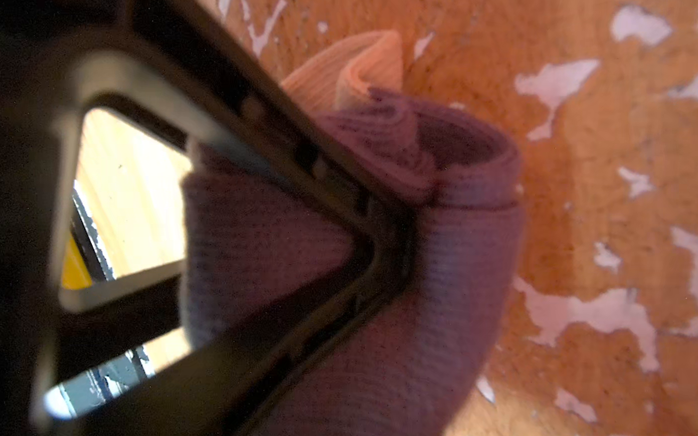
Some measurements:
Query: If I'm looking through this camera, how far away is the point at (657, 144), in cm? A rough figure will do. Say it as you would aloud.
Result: Seven centimetres.
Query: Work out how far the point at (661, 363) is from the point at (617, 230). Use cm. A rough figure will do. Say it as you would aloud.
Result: Three centimetres.
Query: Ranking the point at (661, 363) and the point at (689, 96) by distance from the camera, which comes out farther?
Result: The point at (661, 363).
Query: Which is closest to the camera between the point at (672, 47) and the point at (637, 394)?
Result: The point at (672, 47).
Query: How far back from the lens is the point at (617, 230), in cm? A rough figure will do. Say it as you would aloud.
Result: Eight centimetres.
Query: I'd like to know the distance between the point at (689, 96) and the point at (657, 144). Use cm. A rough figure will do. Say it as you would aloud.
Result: One centimetre.
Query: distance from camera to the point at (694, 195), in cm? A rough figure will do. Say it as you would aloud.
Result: Seven centimetres.
